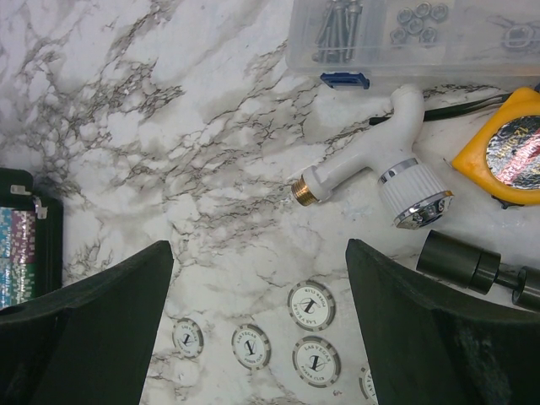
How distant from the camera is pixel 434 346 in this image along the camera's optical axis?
0.070 meters

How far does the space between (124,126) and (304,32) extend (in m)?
0.245

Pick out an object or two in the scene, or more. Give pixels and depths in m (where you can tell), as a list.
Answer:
- clear compartment box (405, 33)
- orange tape measure (506, 143): 0.182 m

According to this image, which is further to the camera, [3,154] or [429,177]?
[3,154]

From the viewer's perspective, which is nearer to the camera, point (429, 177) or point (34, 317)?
point (34, 317)

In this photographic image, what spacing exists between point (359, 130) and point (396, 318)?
0.178m

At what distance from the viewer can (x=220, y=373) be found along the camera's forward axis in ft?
1.027

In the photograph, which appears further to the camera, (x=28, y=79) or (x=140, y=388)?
(x=28, y=79)

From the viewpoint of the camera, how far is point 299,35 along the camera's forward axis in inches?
9.12

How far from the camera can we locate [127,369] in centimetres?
10.4

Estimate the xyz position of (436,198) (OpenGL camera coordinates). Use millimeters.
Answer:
(93, 3, -186)

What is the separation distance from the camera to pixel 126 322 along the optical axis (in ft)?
0.342

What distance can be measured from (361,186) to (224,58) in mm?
174

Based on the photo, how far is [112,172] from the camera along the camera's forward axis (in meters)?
0.390

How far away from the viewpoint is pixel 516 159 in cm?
18.0

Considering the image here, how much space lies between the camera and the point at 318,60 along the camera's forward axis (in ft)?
0.705

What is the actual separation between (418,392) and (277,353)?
22.0 centimetres

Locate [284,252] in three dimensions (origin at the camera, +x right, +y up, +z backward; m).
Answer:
(0.010, -0.040, -0.277)
